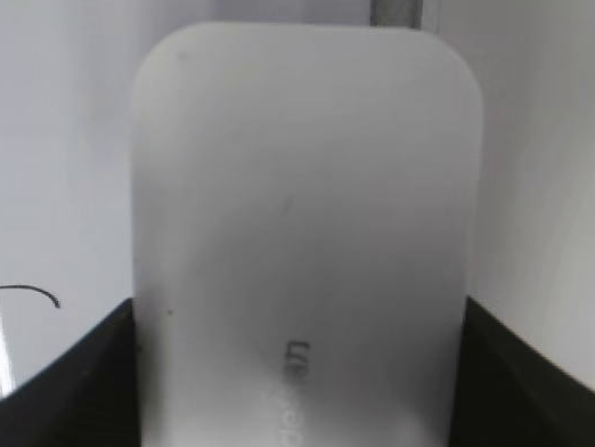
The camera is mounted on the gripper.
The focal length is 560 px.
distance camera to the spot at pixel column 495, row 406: 8.8 cm
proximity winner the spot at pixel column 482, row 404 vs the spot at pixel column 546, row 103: the spot at pixel column 482, row 404
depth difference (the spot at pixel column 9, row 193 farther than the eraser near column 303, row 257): 7.5 cm
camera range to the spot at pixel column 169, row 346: 10.6 cm
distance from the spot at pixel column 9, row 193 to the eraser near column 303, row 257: 11.9 cm
